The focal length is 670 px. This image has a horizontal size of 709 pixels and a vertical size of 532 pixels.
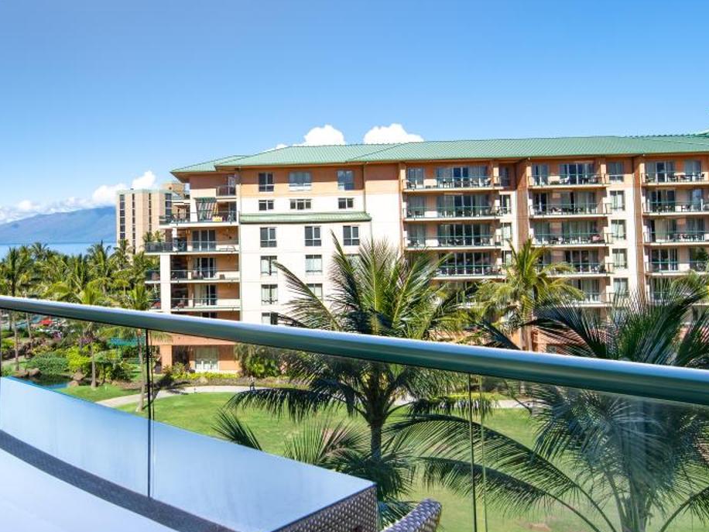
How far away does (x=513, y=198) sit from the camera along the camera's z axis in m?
46.7

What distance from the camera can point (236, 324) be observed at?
217 cm

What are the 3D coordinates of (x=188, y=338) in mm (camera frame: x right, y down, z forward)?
(-607, 265, 2368)

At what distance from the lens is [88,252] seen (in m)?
48.0

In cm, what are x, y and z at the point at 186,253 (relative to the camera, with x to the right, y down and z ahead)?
(-1052, -67, 4081)

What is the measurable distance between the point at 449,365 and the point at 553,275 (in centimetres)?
3732

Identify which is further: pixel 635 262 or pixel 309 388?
pixel 635 262

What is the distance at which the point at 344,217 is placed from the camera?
135ft

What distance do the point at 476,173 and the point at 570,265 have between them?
852 cm

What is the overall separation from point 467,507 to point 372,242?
41.9 feet

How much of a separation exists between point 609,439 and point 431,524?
481mm

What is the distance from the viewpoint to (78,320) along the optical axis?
112 inches

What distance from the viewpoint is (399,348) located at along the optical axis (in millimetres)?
1690

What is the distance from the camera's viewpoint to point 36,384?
9.73ft

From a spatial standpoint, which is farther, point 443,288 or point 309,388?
point 443,288

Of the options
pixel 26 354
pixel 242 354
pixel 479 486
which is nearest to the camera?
pixel 479 486

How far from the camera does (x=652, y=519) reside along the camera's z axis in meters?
1.34

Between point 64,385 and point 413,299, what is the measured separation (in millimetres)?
9512

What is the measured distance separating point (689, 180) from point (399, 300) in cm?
3950

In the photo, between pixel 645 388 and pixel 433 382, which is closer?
pixel 645 388

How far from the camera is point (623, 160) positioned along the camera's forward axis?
45851 millimetres

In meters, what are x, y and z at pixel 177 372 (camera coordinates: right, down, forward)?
(-0.74, 0.44, 2.69)

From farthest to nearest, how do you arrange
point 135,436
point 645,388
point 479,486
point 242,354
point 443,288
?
1. point 443,288
2. point 242,354
3. point 135,436
4. point 479,486
5. point 645,388
